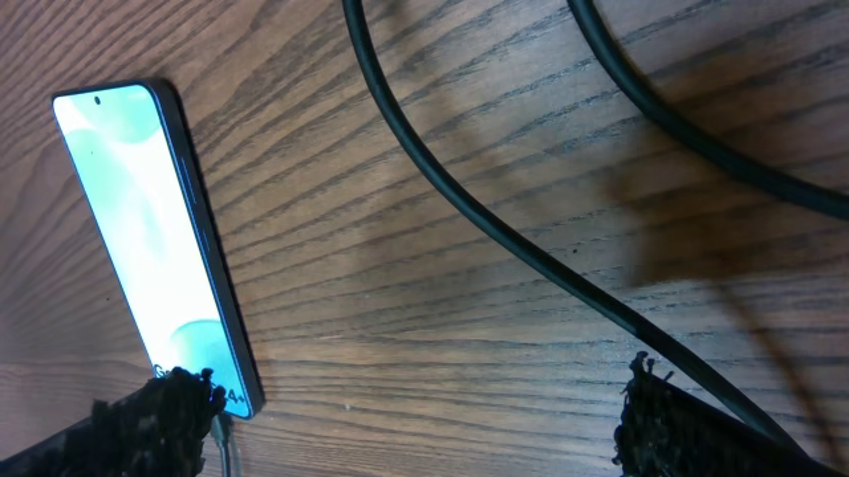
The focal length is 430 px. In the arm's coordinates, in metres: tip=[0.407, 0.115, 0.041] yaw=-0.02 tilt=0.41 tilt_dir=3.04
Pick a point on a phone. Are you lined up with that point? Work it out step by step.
Phone: at (120, 119)
Where the gripper would land: (484, 290)
Error right in the image ≈ -0.149 m
Error up in the image ≈ 0.046 m
Image right, in the arm's axes = (cos(yaw), sin(yaw)) = (cos(-0.02), sin(-0.02)) = (1.000, -0.020)
Image up, in the arm's axes = (-sin(yaw), cos(yaw)) = (0.020, 1.000)
Move = error right × image right + error up × image up = -0.149 × (1.000, -0.020) + 0.046 × (0.020, 1.000) = (-0.148, 0.049) m
Target = tip + move = (0.407, 0.115) + (-0.148, 0.049) = (0.259, 0.164) m
Distance to move = √((-0.148)² + 0.049²) = 0.156 m
Lined up (within 0.02 m)? 0.156 ≥ 0.02, so no
